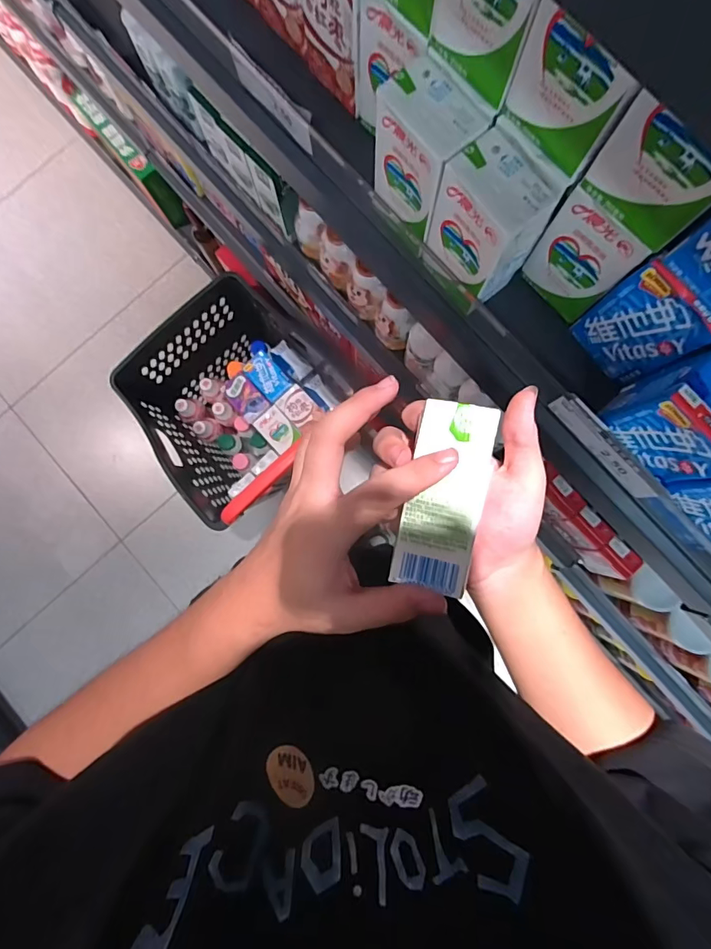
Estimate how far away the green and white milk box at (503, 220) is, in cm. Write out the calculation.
Edge pixels: (542, 158), (441, 261)
Actual span ≈ 10.5 cm
Span in pixels = √((542 − 441)² + (261 − 158)²) = 144 px
Focal length ≈ 440 px
Depth = focal length × actual span ÷ span in pixels = 440 × 10.5 ÷ 144 = 32.1 cm
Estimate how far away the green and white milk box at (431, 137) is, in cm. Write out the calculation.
Edge pixels: (451, 75), (379, 197)
Actual span ≈ 10.3 cm
Span in pixels = √((451 − 379)² + (197 − 75)²) = 142 px
Depth = focal length × actual span ÷ span in pixels = 440 × 10.3 ÷ 142 = 31.9 cm
